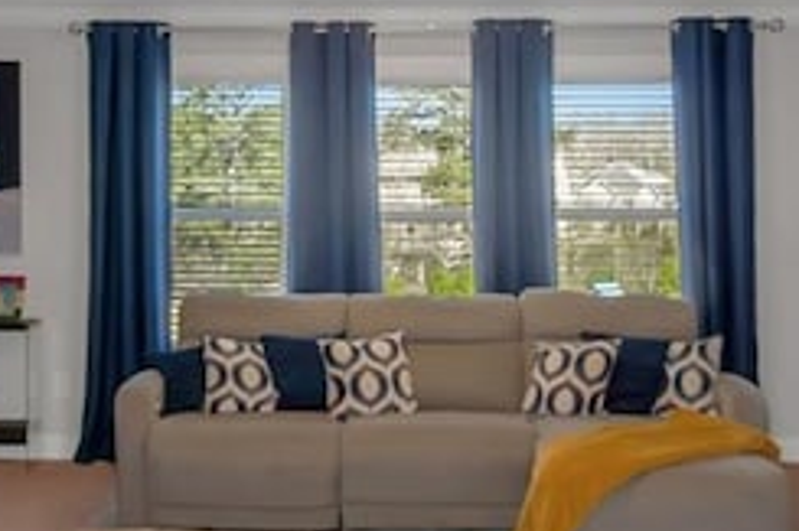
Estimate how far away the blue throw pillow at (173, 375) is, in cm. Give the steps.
Endpoints: (175, 349), (175, 414)
True size ≈ 28.5 cm
Size in the image = 414 - 349 = 65 px
Focal length ≈ 1450 px
Depth = focal length * true size / size in the image = 1450 * 28.5 / 65 = 635.8 cm
